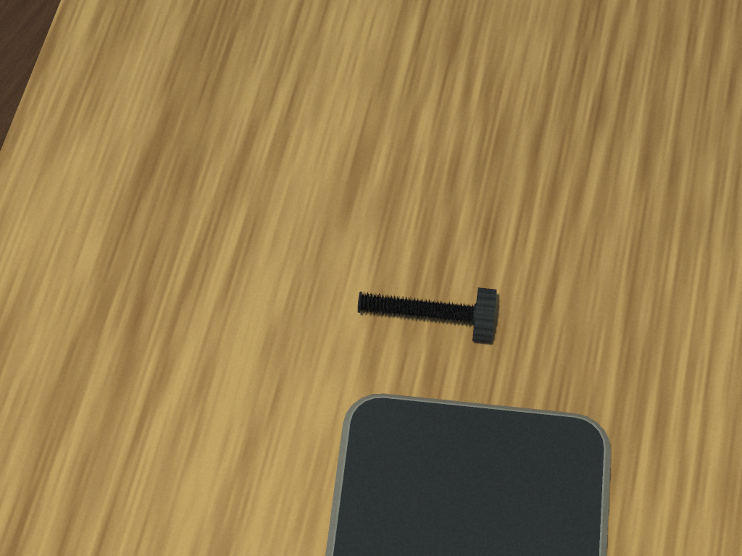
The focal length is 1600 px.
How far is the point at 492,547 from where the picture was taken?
0.391 m

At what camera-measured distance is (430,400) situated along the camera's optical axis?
41.1 cm

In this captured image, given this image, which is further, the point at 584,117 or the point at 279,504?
the point at 584,117

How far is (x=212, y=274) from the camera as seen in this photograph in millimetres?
438

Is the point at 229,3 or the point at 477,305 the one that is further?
the point at 229,3

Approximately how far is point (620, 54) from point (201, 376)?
0.159m

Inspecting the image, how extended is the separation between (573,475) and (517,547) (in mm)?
24

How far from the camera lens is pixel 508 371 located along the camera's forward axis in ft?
1.390

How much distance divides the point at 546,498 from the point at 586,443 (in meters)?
0.018

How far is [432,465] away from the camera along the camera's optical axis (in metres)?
0.402

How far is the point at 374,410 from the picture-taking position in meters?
0.409

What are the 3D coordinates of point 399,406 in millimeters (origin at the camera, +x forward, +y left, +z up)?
(410, -7, -33)

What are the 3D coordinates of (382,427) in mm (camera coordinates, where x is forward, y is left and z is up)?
(407, -3, -38)

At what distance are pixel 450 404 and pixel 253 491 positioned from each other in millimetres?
55

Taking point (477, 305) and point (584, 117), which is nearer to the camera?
point (477, 305)

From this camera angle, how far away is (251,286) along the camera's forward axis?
0.436m

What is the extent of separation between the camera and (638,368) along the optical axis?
0.424 metres

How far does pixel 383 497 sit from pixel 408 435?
18mm

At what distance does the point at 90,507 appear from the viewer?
0.405 m

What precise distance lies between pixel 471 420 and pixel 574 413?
0.088 ft

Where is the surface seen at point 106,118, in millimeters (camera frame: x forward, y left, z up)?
(463, 77, 46)
